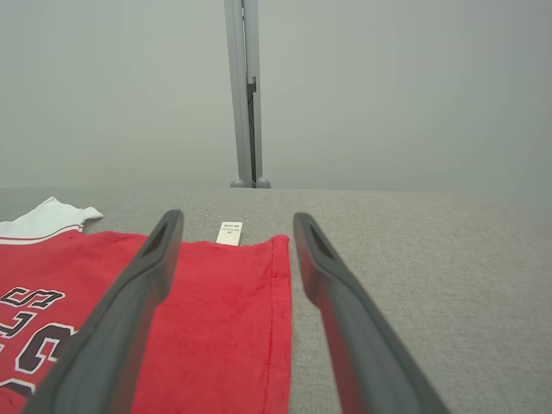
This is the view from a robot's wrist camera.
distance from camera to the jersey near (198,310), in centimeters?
24.0cm
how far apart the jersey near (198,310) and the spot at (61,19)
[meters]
0.784m
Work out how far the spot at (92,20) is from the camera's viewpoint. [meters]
0.592m
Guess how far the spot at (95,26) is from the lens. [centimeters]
59.9cm
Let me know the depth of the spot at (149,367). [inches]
7.8in
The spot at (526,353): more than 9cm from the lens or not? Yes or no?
Yes
